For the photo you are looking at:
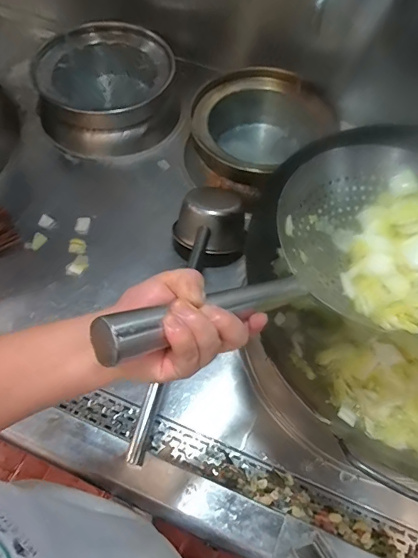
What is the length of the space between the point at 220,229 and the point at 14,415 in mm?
576

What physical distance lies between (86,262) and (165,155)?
35.5 centimetres

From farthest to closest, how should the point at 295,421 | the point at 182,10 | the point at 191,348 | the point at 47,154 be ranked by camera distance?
the point at 182,10
the point at 47,154
the point at 295,421
the point at 191,348

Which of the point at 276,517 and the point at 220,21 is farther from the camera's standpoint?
the point at 220,21

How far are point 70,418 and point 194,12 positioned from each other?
1.349 meters

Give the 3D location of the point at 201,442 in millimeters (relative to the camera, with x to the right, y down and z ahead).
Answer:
(-12, 279, 684)

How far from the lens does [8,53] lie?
1.214 m

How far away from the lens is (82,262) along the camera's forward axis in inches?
34.60

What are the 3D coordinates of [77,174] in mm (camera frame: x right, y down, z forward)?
(-315, -248, 1001)

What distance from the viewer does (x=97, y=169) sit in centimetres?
101.4

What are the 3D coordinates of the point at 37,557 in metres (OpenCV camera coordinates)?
(-0.099, 0.162, 0.229)

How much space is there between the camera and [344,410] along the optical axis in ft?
1.747

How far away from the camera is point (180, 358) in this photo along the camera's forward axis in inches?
11.99

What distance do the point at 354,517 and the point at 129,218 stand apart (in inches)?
28.65

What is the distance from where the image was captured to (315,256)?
52.1 cm

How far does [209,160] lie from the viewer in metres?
0.920

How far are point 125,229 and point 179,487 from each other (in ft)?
1.798

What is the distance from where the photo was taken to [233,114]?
1015 millimetres

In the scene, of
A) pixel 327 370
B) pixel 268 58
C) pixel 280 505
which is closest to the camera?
pixel 327 370

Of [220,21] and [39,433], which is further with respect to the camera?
[220,21]

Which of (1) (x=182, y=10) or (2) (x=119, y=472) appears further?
(1) (x=182, y=10)

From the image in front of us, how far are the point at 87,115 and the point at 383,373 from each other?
84.1 cm

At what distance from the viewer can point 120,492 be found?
608mm
